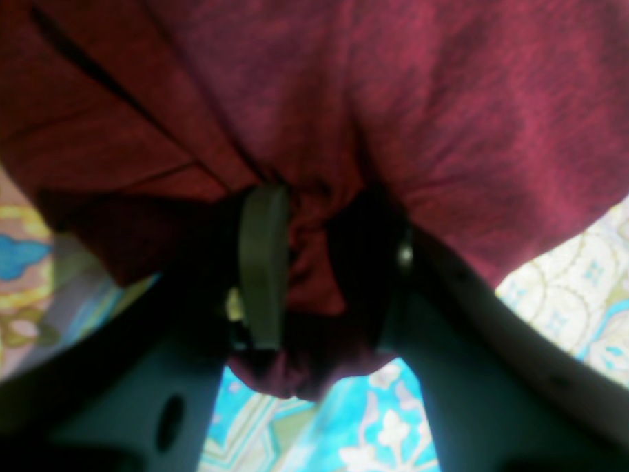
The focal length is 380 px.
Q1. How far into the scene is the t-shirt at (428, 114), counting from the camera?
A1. 11.5 cm or so.

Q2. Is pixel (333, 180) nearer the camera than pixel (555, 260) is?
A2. yes

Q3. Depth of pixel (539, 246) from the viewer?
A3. About 13.8 cm from the camera.

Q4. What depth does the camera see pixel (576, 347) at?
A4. About 17.1 cm.

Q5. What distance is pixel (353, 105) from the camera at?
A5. I'd say 11.1 cm.

